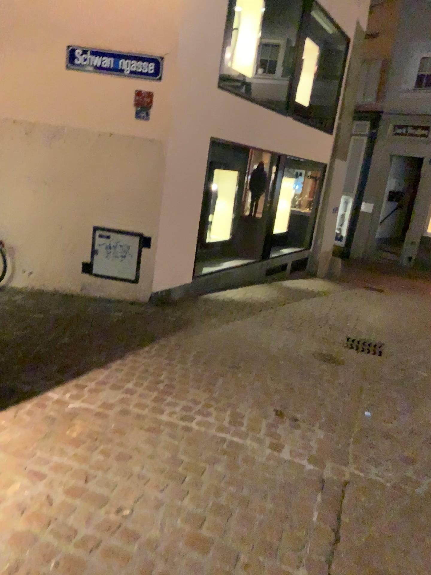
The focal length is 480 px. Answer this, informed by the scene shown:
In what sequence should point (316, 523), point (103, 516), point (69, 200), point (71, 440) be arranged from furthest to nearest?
point (69, 200)
point (71, 440)
point (316, 523)
point (103, 516)

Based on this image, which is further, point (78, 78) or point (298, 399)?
point (78, 78)

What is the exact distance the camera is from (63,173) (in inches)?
190

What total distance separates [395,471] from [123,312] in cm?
303

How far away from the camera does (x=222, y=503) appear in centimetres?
206

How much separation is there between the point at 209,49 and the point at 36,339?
3.32 metres

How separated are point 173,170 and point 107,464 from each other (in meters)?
3.32

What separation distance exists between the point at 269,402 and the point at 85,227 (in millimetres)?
2833

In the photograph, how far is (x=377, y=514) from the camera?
2150 millimetres

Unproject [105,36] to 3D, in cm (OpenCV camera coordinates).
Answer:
(-103, -231, 450)

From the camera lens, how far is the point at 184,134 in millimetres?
4922

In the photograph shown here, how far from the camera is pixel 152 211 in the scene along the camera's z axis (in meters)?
4.86

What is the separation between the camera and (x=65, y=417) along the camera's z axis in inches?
104

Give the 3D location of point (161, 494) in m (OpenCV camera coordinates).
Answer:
(-0.23, 0.92, 2.07)

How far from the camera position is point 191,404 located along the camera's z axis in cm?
300

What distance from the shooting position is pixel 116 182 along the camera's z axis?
484 cm

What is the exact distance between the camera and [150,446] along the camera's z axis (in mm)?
2443

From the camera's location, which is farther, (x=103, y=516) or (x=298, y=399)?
(x=298, y=399)

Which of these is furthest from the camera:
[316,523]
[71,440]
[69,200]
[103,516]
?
[69,200]

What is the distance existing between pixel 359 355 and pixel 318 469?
7.59 ft

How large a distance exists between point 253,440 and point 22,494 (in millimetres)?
1225

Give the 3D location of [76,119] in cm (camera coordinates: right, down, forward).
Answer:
(-137, -160, 470)

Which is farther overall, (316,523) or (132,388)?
(132,388)
